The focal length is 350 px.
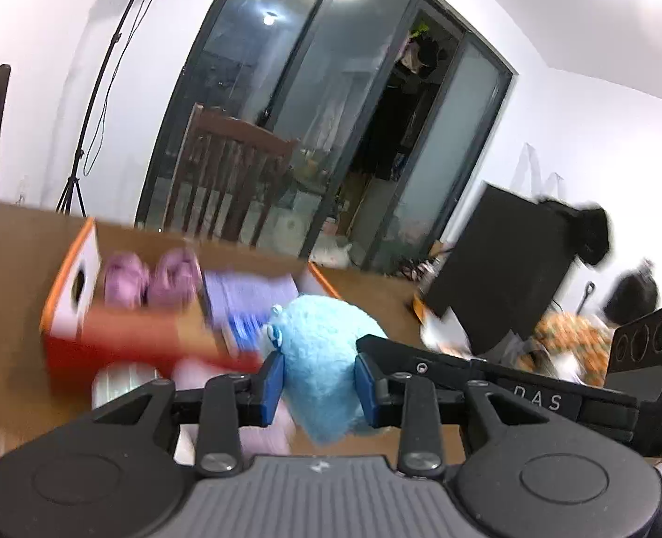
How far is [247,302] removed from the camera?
0.434 metres

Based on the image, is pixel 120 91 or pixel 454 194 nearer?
pixel 120 91

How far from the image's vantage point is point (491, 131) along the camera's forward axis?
2545mm

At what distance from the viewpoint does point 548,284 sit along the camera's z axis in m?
0.565

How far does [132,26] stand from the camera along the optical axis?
1174 mm

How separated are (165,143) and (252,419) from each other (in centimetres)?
196.7

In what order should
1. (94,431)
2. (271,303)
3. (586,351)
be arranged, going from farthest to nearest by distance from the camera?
(586,351)
(271,303)
(94,431)

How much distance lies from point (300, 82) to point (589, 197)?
2.287 metres

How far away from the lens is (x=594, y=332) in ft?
2.392

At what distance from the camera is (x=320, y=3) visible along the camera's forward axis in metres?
1.627

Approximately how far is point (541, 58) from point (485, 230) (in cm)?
300.9

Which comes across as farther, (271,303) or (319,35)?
(319,35)

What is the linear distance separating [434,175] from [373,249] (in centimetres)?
76.9

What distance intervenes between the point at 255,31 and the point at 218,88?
15.90 inches

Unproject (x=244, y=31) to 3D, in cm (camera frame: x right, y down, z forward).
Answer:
(-47.0, -133.2, 158.1)

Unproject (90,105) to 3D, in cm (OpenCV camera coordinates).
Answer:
(-107.5, -74.5, 116.9)

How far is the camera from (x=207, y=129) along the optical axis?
1080 millimetres

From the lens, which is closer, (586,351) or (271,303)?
(271,303)

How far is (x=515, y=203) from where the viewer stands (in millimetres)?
627

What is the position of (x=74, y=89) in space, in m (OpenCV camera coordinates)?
(-1.255, -0.900, 1.204)

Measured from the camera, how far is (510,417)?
0.079 metres

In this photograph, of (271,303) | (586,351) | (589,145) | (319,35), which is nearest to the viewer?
(271,303)

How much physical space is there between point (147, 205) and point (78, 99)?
2.452ft
